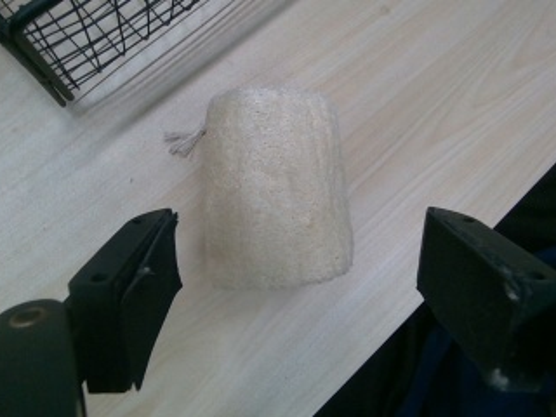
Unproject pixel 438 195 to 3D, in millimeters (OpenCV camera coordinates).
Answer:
(99, -8, 237)

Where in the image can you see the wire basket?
(94, 39)

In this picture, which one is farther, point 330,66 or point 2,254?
point 330,66

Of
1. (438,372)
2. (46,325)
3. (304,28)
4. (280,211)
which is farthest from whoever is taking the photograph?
(438,372)

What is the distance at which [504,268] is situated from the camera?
0.071 m

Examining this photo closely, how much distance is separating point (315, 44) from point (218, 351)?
0.175 m

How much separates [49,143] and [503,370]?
0.187 m

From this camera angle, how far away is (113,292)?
6.5 cm

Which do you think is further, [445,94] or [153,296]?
[445,94]

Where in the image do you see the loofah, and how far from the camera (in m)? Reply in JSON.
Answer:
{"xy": [275, 188], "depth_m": 0.142}

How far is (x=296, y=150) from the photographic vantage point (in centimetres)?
14.4

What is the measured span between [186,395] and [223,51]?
0.587 feet

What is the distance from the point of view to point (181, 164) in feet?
0.619

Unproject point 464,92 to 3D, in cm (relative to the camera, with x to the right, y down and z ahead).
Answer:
(11.8, -7.3, 24.2)

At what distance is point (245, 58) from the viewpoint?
19.8 centimetres

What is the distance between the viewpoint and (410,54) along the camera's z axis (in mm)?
230

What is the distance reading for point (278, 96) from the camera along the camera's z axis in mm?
145

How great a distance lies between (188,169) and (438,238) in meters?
0.132

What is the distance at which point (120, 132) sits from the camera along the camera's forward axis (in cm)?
17.9
